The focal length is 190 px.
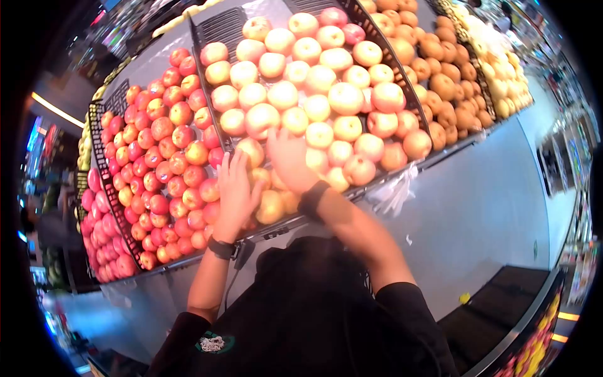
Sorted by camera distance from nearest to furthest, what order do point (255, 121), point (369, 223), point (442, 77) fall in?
point (369, 223) < point (255, 121) < point (442, 77)

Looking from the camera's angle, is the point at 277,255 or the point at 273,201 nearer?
the point at 273,201

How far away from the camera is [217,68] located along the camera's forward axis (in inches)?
14.94

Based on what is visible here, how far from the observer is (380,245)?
0.283 metres

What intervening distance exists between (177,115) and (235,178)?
284 millimetres

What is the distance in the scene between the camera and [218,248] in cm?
33.6

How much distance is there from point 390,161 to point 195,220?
58.2cm

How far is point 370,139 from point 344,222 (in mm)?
280

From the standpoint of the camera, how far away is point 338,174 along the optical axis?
1.616ft

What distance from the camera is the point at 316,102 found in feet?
1.537

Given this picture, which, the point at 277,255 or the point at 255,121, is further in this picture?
the point at 277,255

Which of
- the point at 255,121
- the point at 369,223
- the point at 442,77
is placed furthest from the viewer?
the point at 442,77

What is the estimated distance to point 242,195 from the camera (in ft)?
1.217

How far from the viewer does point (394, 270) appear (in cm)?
25.7

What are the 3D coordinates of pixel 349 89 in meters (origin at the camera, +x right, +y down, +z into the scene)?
(0.093, -0.249, 0.419)

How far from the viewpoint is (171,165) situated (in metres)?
0.439

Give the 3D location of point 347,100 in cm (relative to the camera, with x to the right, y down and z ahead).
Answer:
(8.6, -21.4, 41.8)

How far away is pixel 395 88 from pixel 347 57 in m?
0.155

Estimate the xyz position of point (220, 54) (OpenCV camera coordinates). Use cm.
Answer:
(-24.6, -36.8, 38.1)

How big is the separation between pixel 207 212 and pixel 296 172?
1.040 ft

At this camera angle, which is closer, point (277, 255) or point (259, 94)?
point (259, 94)

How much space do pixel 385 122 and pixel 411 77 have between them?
0.671 feet

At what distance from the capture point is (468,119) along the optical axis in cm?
46.4
